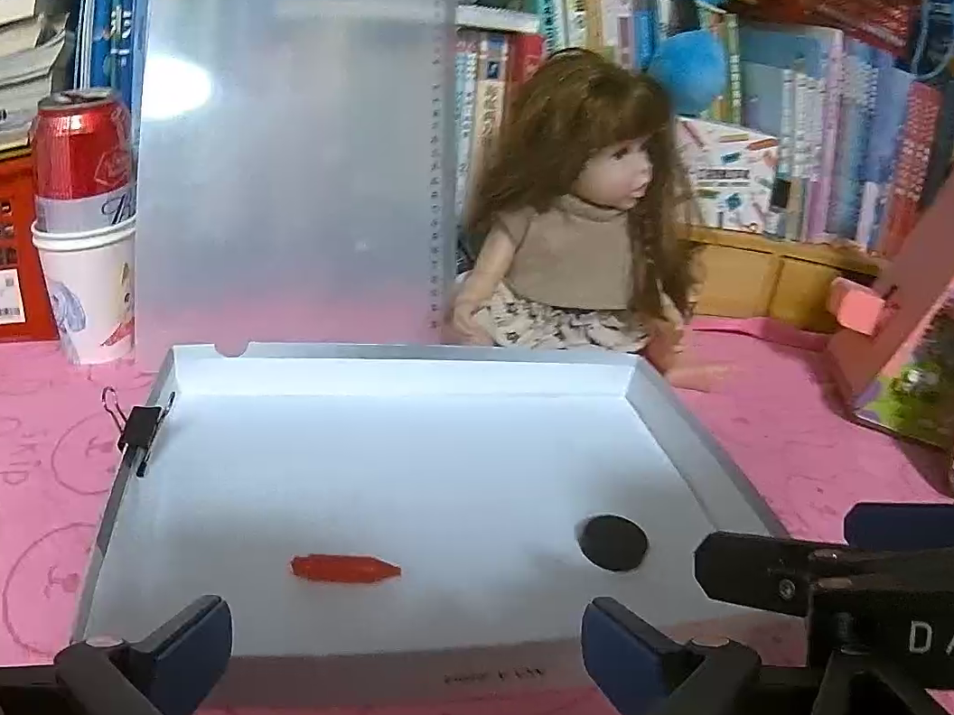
Input: Imagine a barrier running down the right edge of the frame. Which would be nearer to it sideways, the black binder clip or the long-haired doll?
Output: the long-haired doll
Input: If a cursor moved straight across the picture from right to left, would it pass the flat black disc before the black binder clip?
Output: yes
Input: Turn the picture a quarter turn counterclockwise: would the paper cup be above or below the long-haired doll?
Output: below
Input: Sorting by position in the frame with the lowest in the image listed first, which of the long-haired doll or the black binder clip comes first?
Output: the black binder clip
Input: Which way would a fan aimed from the flat black disc at the paper cup push the air, right or left as seen by the camera?
Output: left
Input: Which side, right or left, should the arm veer to deliberately nudge the shallow white box at pixel <686, 425>?
Output: right
